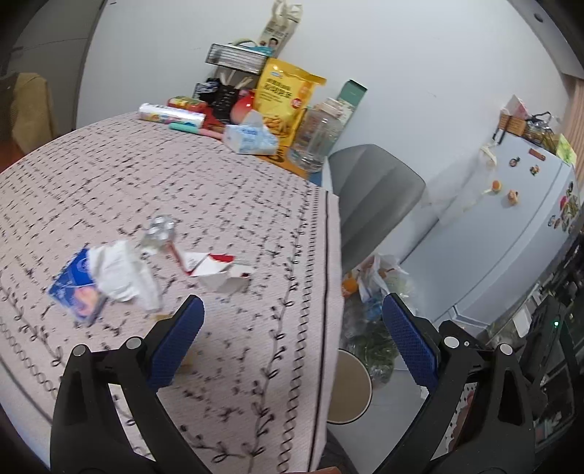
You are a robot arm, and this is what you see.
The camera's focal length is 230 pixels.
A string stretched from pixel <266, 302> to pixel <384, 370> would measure 98.0 centimeters.
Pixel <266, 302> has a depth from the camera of 25.4 centimeters.
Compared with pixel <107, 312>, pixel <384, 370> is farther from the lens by 72.5 centimeters.
